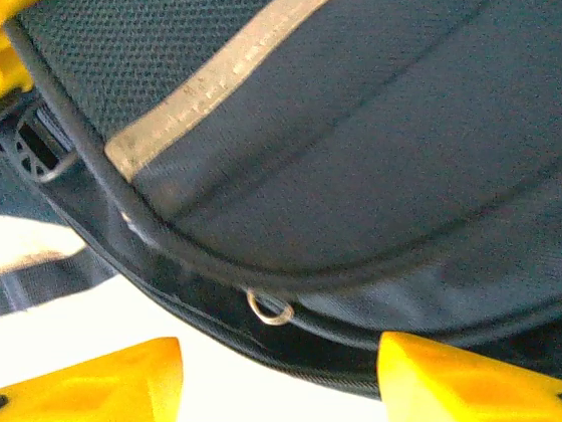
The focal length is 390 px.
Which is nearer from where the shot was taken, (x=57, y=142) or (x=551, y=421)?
(x=551, y=421)

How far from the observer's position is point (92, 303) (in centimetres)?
22.1

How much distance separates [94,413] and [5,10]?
0.088 metres

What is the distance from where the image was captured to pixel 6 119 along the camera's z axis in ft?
0.386

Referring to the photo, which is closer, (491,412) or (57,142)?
(491,412)

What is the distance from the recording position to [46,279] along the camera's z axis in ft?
0.737

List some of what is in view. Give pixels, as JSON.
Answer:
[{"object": "small metal zipper ring", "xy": [273, 309]}, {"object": "student bag", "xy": [376, 116]}]

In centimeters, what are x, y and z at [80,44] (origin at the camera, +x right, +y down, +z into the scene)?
(-4.8, -4.0, 9.2)

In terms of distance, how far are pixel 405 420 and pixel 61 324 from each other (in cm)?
21.2

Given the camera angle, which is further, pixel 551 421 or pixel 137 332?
pixel 137 332

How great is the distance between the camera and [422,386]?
69 mm

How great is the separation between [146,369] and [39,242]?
19.0 centimetres

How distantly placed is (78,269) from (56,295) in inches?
0.84

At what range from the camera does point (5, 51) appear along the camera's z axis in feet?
0.314

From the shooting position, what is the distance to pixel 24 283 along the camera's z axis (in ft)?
0.745

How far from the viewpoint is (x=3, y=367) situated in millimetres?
229

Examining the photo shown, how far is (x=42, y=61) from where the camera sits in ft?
0.305

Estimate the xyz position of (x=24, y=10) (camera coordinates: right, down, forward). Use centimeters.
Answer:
(-6.3, -4.9, 9.5)
